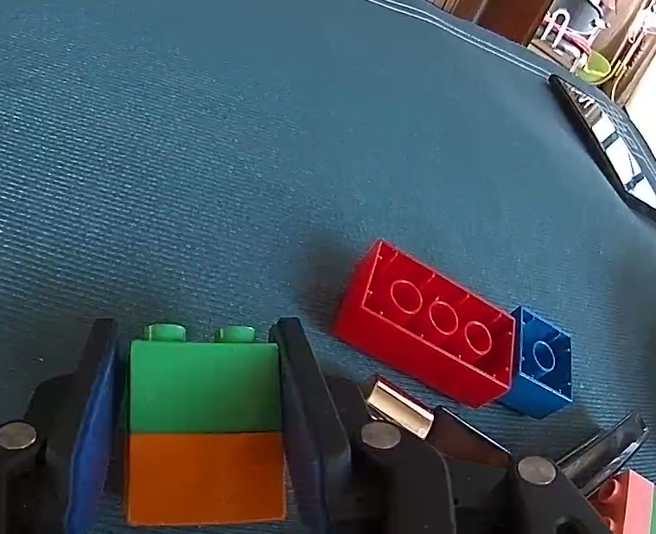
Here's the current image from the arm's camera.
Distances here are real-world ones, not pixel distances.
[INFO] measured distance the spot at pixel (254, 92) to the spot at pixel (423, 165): 9.2 cm
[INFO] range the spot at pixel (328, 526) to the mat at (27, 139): 16.4 cm
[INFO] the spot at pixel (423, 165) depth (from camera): 26.4 cm
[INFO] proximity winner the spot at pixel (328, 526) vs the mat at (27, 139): The spot at pixel (328, 526)
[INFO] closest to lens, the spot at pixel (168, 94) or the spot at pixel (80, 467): The spot at pixel (80, 467)
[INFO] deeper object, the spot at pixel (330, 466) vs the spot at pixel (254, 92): The spot at pixel (254, 92)
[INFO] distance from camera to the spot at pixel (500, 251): 25.0 cm
